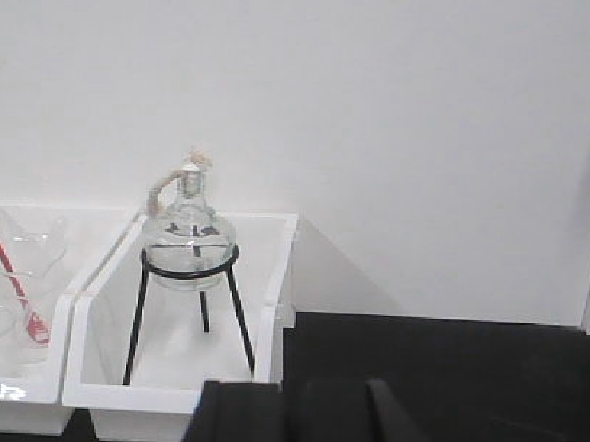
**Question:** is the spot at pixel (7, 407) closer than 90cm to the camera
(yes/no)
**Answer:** yes

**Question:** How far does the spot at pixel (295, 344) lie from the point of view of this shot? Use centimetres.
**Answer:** 70.5cm or so.

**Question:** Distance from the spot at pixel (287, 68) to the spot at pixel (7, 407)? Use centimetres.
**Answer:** Straight line: 37.2cm.

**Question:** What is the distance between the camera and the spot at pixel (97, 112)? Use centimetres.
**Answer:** Approximately 69.1cm.

